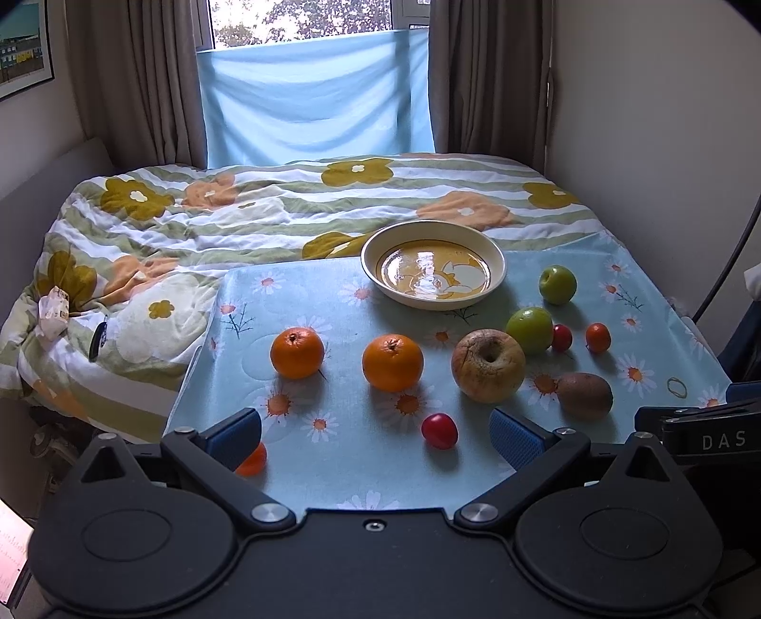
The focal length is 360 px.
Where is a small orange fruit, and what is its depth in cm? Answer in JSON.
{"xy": [392, 360], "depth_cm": 33.2}
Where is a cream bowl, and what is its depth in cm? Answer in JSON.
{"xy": [395, 235], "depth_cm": 52.7}
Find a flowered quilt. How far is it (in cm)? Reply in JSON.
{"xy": [138, 248], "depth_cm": 94.3}
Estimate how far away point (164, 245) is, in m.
0.970
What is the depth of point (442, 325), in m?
0.422
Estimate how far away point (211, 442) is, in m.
0.103
